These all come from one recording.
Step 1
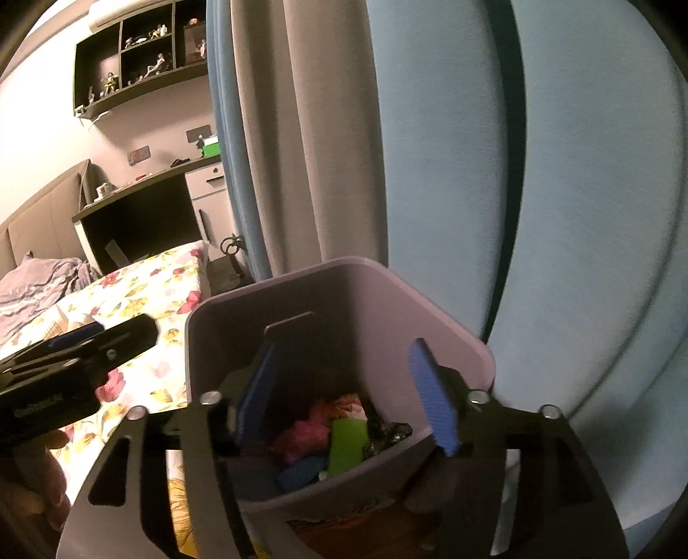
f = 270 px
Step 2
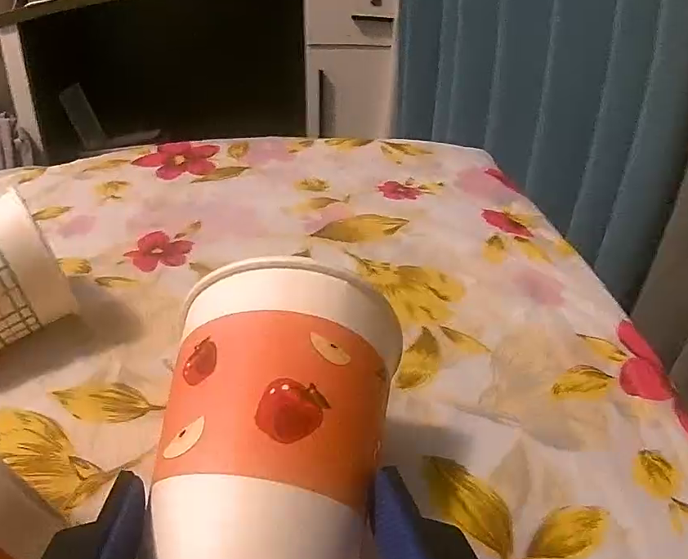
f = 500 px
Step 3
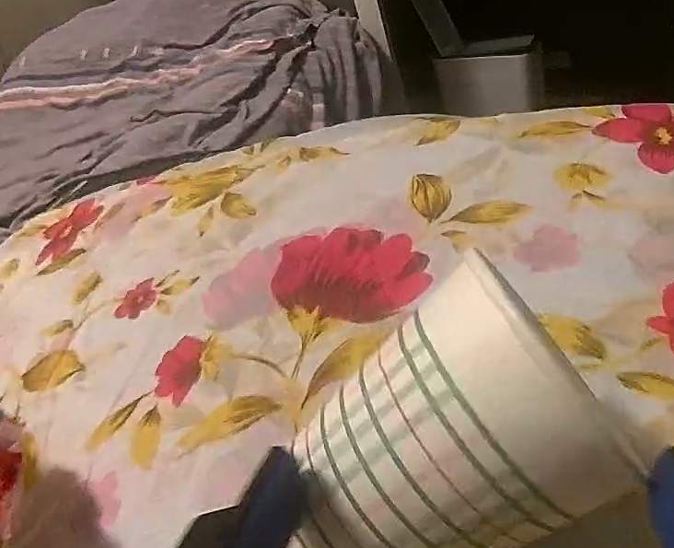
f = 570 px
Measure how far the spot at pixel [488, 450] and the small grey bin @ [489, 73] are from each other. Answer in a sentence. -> The real-world distance between the spot at pixel [488, 450] and the small grey bin @ [489, 73] is approximately 1.264 m.
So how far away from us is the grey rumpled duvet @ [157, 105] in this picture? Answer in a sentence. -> From where the picture was taken, the grey rumpled duvet @ [157, 105] is about 1.041 m away.
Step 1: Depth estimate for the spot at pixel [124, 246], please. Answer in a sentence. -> Measured from the camera, the spot at pixel [124, 246] is 1.259 m away.
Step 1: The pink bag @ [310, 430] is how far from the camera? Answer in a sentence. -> Looking through the camera, the pink bag @ [310, 430] is about 0.371 m away.
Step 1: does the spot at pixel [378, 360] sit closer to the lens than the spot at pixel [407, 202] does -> no
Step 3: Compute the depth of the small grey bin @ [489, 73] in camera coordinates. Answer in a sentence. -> Along the camera's viewing axis, the small grey bin @ [489, 73] is 1.220 m out.
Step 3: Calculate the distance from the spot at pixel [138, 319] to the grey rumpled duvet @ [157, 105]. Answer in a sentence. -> As the crow flies, the spot at pixel [138, 319] to the grey rumpled duvet @ [157, 105] is 0.859 m.
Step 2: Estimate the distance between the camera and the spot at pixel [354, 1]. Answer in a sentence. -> Measured from the camera, the spot at pixel [354, 1] is 1.031 m away.
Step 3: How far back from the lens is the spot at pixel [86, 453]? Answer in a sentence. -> The distance from the camera to the spot at pixel [86, 453] is 0.234 m.
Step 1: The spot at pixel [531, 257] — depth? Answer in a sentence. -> The distance from the camera to the spot at pixel [531, 257] comes out to 0.125 m.
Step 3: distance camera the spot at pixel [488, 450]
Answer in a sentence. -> The camera sees the spot at pixel [488, 450] at a depth of 0.099 m.
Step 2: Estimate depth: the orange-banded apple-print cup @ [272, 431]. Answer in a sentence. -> The orange-banded apple-print cup @ [272, 431] is at a depth of 0.101 m.
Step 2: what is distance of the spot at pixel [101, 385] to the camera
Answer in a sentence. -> The camera depth at the spot at pixel [101, 385] is 0.184 m.
